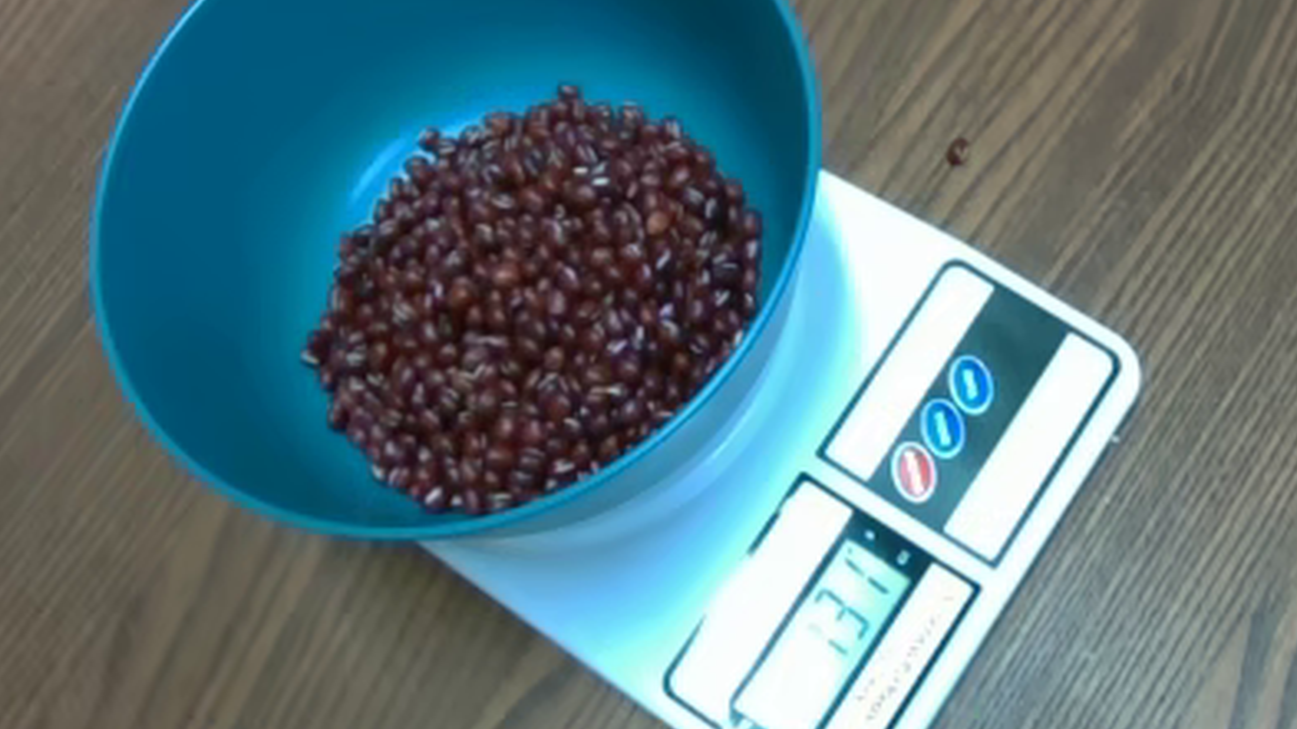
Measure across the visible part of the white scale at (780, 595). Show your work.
Real span ≈ 15.0 cm
Edge pixels: (638, 700), (961, 245)
Apparent span = √((961 - 638)² + (700 - 245)²) = 558 px
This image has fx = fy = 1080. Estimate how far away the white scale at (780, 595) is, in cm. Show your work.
Depth = focal length · real span / apparent span = 1080 · 15.0 / 558 = 29.0 cm
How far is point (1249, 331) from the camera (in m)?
0.30
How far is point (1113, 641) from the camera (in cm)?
28.0
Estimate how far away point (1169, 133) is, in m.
0.32
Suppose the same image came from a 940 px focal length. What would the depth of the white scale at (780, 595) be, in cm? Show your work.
Depth = focal length · real span / apparent span = 940 · 15.0 / 558 = 25.3 cm
